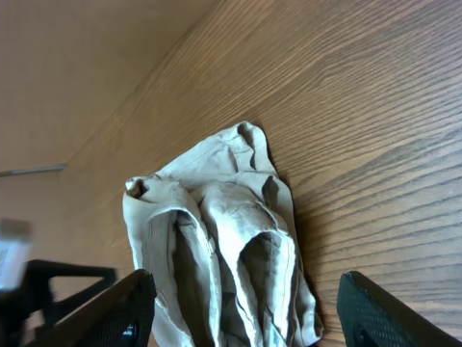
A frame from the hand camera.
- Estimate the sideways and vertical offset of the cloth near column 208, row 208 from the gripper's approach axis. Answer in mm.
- Left by 36 millimetres; down by 83 millimetres
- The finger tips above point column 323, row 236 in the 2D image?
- No
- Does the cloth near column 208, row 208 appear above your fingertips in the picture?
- Yes
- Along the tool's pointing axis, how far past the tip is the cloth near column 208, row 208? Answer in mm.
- ~182 millimetres
